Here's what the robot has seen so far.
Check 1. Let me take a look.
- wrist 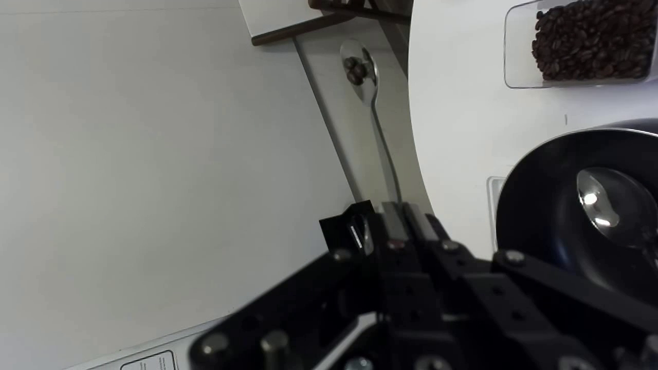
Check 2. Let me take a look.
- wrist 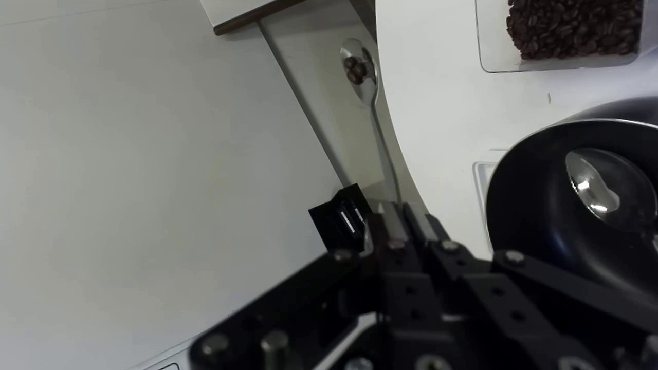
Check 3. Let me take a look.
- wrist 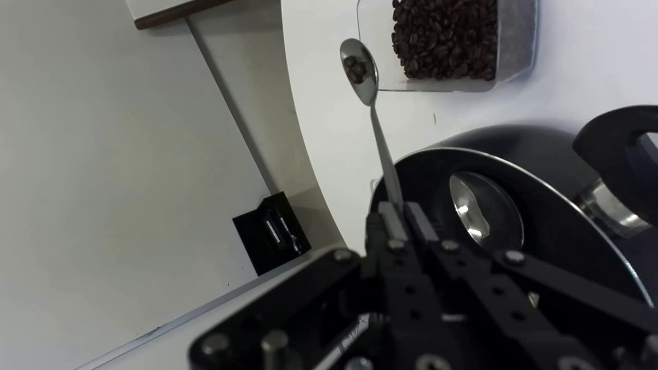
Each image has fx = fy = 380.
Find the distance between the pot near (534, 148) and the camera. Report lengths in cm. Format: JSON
{"value_cm": 26.2}
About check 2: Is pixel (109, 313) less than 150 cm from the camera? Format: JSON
{"value": true}
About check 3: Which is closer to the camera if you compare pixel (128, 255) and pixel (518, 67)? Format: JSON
{"value": "pixel (518, 67)"}
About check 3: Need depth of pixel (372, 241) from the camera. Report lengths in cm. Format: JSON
{"value_cm": 14.1}
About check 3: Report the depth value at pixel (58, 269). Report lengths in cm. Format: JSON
{"value_cm": 104.7}
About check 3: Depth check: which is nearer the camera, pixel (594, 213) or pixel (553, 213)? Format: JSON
{"value": "pixel (594, 213)"}
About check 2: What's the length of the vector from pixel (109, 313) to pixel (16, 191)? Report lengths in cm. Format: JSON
{"value_cm": 44.2}
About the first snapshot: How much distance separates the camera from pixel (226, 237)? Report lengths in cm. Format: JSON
{"value_cm": 127.0}
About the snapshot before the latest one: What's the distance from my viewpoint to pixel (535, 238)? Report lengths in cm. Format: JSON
{"value_cm": 45.1}
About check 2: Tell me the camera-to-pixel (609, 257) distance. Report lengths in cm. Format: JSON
{"value_cm": 41.9}
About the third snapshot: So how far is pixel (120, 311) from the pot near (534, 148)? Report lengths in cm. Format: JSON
{"value_cm": 116.6}
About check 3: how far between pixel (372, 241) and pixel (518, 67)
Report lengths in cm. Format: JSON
{"value_cm": 23.1}
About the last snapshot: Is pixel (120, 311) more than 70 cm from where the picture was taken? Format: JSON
{"value": true}
